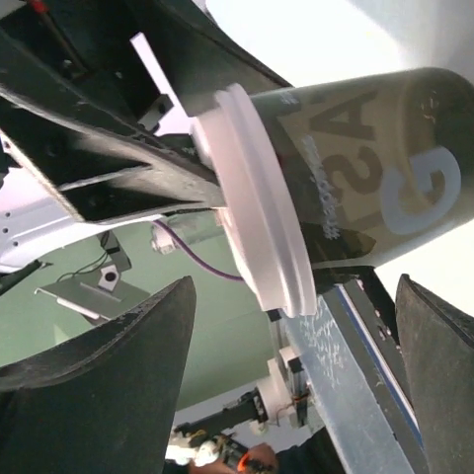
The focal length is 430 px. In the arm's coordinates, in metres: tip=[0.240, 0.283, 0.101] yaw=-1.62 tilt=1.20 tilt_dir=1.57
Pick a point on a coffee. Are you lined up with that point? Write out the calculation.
Coffee: at (380, 178)
Spot straight below the gripper: (401, 249)
Gap right in the picture ≈ -0.009 m
Gap up in the picture ≈ 0.033 m
Picture right, in the arm's axes = (cos(yaw), sin(yaw)) = (cos(-1.62), sin(-1.62)) = (-0.049, -0.999)
Picture up, in the arm's axes = (-sin(yaw), cos(yaw)) = (0.999, -0.049)
Move = gap right × picture right + gap up × picture up = -0.009 × (-0.049, -0.999) + 0.033 × (0.999, -0.049) = (0.033, 0.007) m
Goal = tip + move = (0.240, 0.283) + (0.033, 0.007) = (0.273, 0.290) m
Length of the move = √(0.033² + 0.007²) = 0.034 m
Lined up (within 0.02 m)? 0.034 ≥ 0.02, so no
